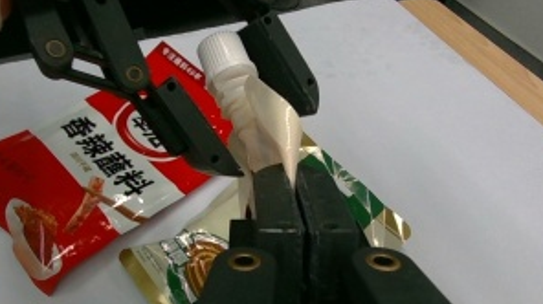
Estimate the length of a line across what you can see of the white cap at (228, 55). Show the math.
Physical size ≈ 1.4 cm
Opposite edges: (203, 64), (245, 50)
Size in pixels = √((245 − 203)² + (64 − 50)²) = 44 px
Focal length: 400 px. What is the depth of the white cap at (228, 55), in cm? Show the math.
Distance = focal length × physical size ÷ size in pixels = 400 × 1.4 ÷ 44 = 12.7 cm
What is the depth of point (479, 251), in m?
0.301
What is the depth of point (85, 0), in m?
0.120
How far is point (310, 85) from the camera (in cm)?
15.2
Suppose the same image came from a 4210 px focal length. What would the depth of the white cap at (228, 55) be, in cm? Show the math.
Distance = focal length × physical size ÷ size in pixels = 4210 × 1.4 ÷ 44 = 134.0 cm
